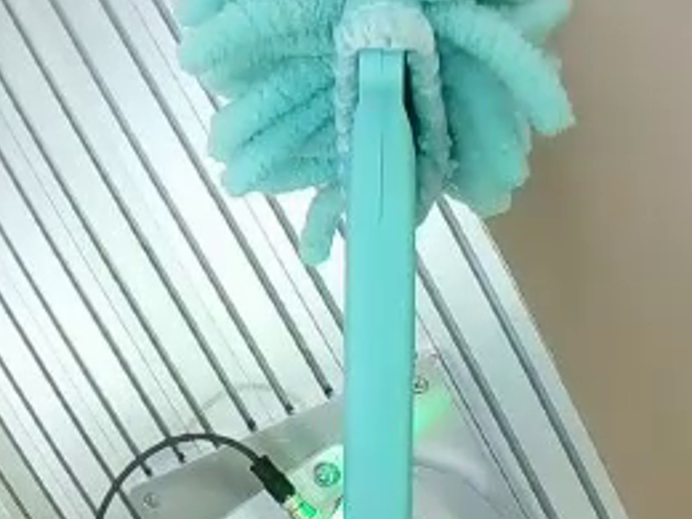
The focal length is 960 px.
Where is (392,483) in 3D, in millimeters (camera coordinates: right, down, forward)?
(6, 28, 119)

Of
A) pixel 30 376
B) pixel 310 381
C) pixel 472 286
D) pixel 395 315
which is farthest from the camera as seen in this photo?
pixel 30 376

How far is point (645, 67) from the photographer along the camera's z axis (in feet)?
1.188

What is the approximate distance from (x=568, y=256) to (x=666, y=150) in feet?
0.197

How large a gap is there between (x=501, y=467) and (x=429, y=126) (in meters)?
0.466

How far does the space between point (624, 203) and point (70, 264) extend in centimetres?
37.0

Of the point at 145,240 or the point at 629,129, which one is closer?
the point at 629,129

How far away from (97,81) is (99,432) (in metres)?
0.238

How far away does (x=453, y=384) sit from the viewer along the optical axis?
22.12 inches

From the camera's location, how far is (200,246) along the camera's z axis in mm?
580

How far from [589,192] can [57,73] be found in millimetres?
350

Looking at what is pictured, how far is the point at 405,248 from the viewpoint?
0.411 ft

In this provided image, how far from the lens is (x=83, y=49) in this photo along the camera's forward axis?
565 mm

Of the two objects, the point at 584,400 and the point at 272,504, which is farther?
the point at 272,504

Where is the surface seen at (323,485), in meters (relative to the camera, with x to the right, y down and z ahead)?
(-0.013, 0.136, 0.566)

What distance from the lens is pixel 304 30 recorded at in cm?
13.1

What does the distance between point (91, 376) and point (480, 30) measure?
1.774ft

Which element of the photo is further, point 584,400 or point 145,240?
point 145,240

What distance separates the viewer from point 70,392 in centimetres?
63.2

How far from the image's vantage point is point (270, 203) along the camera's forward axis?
22.16 inches

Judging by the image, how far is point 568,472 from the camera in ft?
1.841

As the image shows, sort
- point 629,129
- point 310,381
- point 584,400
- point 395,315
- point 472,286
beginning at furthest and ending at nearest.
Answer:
point 310,381
point 472,286
point 584,400
point 629,129
point 395,315

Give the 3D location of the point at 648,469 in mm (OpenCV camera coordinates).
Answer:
(134, 92, 405)
